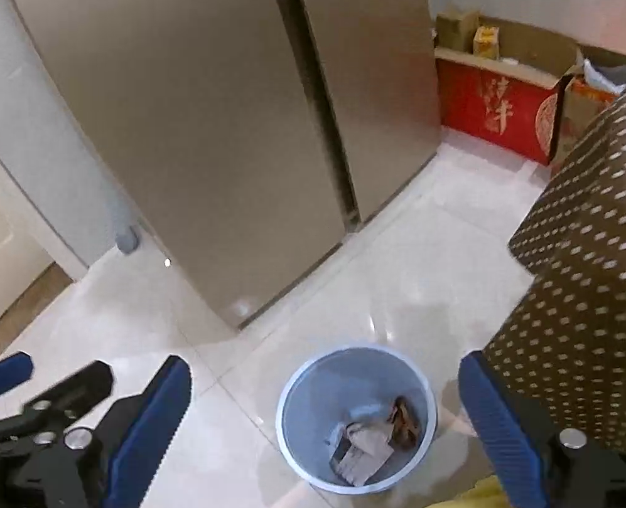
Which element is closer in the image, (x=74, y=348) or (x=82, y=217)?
(x=74, y=348)

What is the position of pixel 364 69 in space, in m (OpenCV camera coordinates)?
(0.121, -0.444, 0.846)

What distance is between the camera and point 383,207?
117.4cm

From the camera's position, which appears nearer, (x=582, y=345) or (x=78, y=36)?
(x=582, y=345)

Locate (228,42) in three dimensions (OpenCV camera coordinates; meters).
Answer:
(-0.151, -0.374, 0.601)

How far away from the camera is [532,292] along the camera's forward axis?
0.208 meters

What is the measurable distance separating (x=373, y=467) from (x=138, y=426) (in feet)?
2.355

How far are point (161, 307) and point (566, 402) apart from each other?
1148mm

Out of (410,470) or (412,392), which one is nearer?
(410,470)

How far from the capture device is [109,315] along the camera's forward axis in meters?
1.175

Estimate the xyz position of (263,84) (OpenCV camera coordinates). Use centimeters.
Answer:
(-9.7, -33.0, 69.5)

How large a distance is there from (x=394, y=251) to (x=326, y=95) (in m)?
0.471

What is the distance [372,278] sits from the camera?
102.2cm

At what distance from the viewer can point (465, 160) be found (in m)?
1.228

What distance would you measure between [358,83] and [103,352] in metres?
1.082

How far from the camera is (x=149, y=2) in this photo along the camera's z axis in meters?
0.470

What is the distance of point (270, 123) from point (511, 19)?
39.22 inches

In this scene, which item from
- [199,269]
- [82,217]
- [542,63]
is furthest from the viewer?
[82,217]

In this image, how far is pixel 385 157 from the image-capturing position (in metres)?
1.064

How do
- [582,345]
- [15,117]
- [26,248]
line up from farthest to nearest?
[26,248]
[15,117]
[582,345]

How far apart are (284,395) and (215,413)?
392mm

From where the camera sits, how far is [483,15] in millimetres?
1100

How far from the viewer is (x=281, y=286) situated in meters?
1.028
